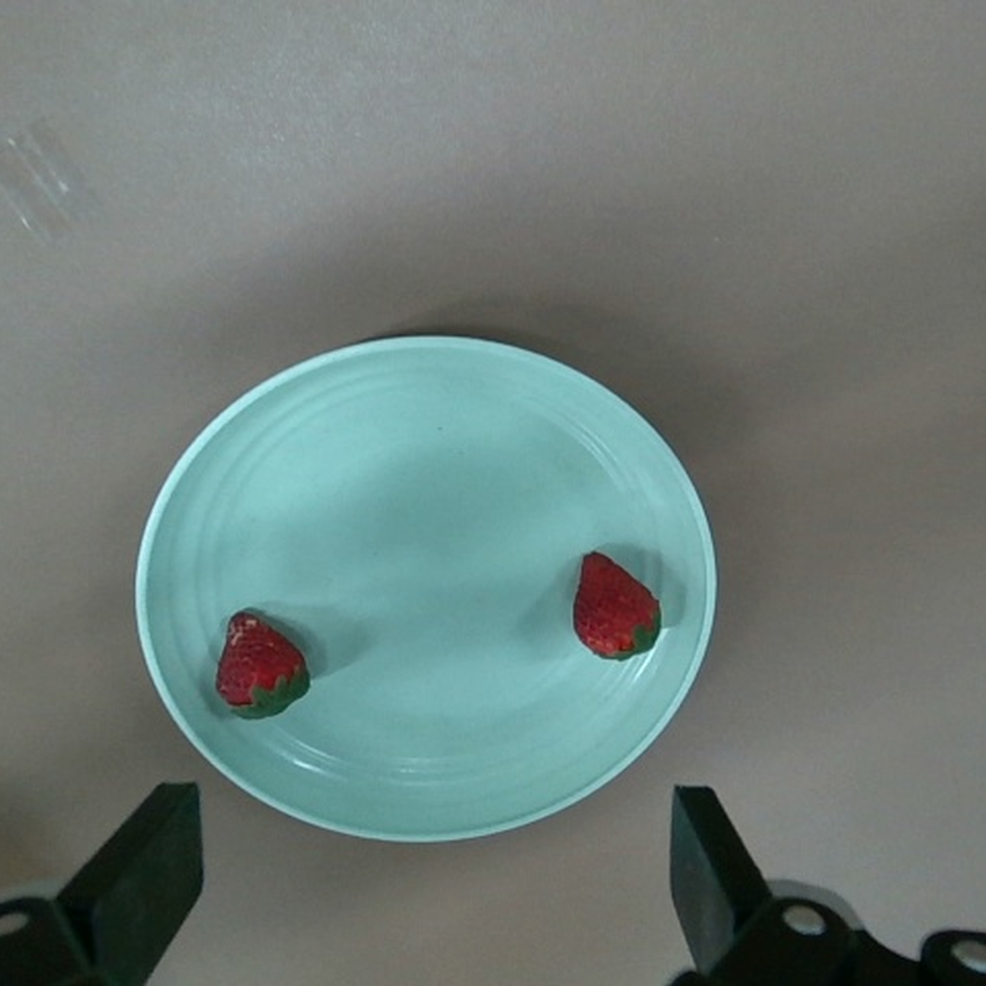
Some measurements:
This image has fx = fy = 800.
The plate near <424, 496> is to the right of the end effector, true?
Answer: No.
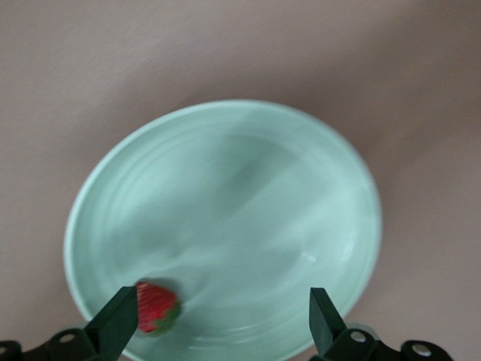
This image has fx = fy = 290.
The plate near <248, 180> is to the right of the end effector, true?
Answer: Yes.
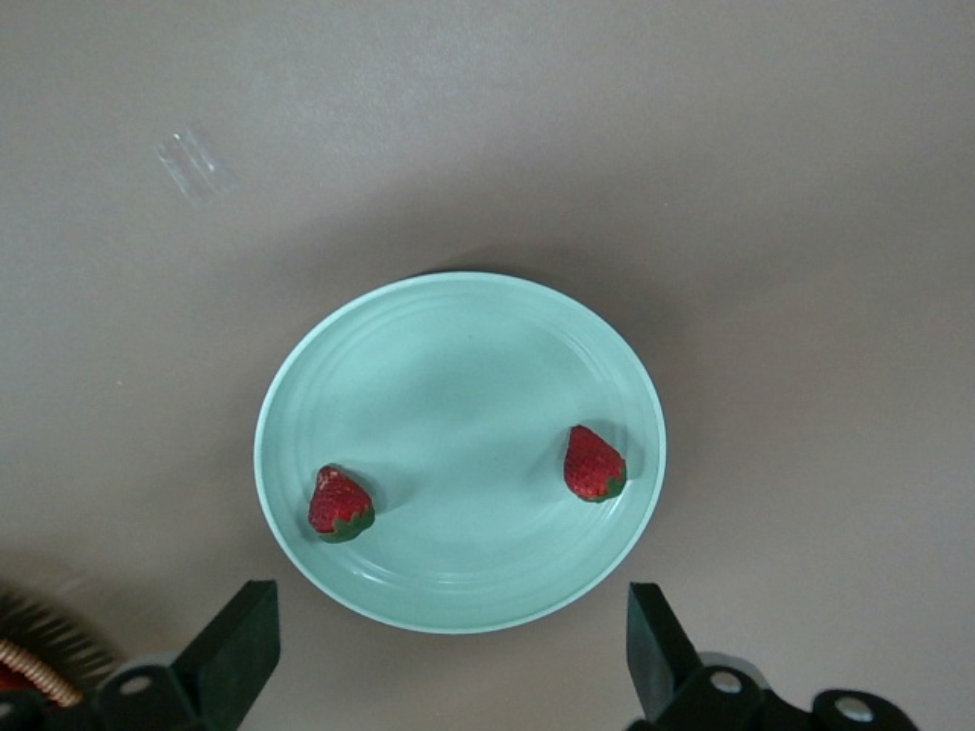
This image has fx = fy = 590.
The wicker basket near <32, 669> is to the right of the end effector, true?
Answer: No.
